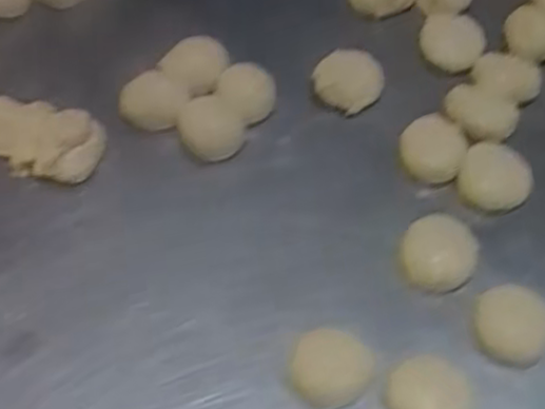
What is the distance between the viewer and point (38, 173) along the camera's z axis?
1.812ft

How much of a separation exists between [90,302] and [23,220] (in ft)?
0.256

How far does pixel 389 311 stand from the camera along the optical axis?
1.669ft

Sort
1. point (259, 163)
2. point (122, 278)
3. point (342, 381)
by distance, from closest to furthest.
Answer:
point (342, 381) < point (122, 278) < point (259, 163)

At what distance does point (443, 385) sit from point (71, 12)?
17.72 inches

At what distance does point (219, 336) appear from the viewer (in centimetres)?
49.5

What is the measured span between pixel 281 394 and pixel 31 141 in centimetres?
24.6

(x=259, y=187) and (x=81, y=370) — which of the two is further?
(x=259, y=187)

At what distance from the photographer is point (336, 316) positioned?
0.511m

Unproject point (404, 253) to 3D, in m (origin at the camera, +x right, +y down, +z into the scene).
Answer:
(0.087, 0.032, 0.524)

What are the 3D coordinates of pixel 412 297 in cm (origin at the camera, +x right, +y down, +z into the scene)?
(9.1, 6.0, 51.2)

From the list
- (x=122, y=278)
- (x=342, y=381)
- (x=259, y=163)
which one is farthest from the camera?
(x=259, y=163)

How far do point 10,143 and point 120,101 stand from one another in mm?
82

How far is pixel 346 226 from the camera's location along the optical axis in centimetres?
54.8

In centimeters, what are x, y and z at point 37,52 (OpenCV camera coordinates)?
(-18.8, -12.2, 64.5)

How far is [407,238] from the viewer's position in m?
0.528

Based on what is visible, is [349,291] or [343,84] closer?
[349,291]

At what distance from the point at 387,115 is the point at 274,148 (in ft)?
0.294

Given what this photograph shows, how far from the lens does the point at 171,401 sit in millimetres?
474

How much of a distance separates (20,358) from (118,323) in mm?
61

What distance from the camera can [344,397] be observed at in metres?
0.472

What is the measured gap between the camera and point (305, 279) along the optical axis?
523mm

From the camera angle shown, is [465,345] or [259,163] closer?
[465,345]
